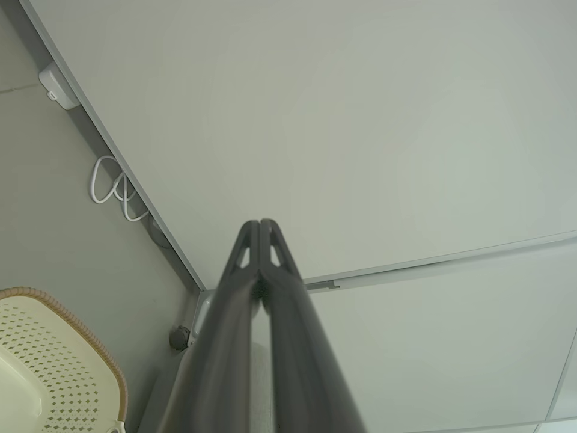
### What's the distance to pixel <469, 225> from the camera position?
80.9 cm.

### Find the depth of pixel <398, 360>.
115.0 cm.

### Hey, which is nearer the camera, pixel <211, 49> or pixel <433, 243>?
Pixel <211, 49>.

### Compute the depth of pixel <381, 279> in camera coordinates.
94.1 cm.

